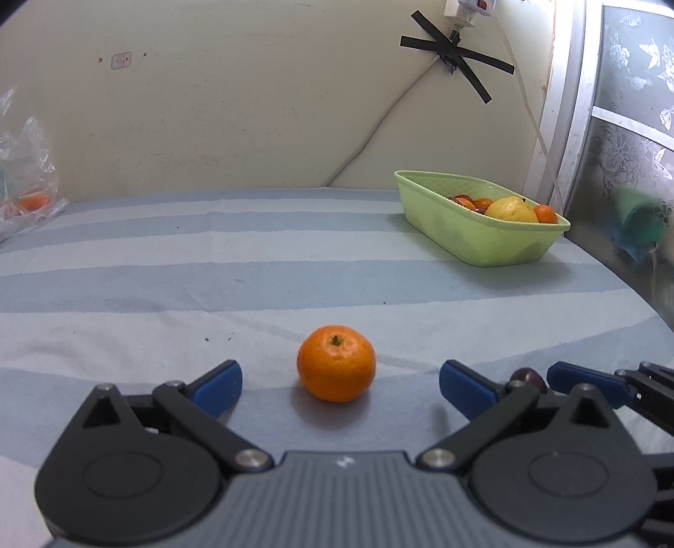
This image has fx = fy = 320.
How far from the point at [588, 183] is the point at [318, 392]?
A) 0.641 m B) 0.908 m C) 1.822 m D) 1.286 m
Answer: A) 0.641 m
How far from the point at [474, 224] is the point at [124, 132]?
A) 0.153 m B) 0.087 m C) 0.270 m D) 0.476 m
Answer: D) 0.476 m
How far from the point at [481, 317] is the point at [476, 192]?
A) 0.263 m B) 0.498 m C) 1.774 m D) 0.939 m
Answer: A) 0.263 m
please estimate depth for the point at [588, 183]
A) 0.457 m B) 0.215 m C) 2.064 m D) 0.972 m
Answer: A) 0.457 m
